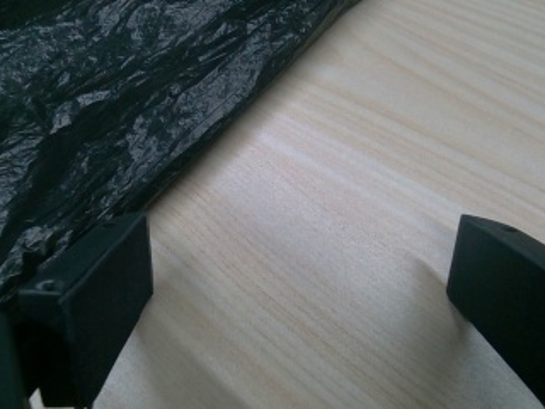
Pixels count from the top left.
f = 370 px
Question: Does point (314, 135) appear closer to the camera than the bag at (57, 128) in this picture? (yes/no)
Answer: No.

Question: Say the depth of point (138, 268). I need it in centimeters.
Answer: About 8.1 cm.

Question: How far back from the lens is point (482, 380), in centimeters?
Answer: Somewhere near 10.0 cm.

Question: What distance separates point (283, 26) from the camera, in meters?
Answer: The camera is 0.151 m from point (283, 26).

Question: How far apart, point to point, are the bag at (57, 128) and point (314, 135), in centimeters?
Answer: The distance is about 8.5 cm.

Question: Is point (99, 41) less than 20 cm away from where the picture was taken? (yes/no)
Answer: Yes.

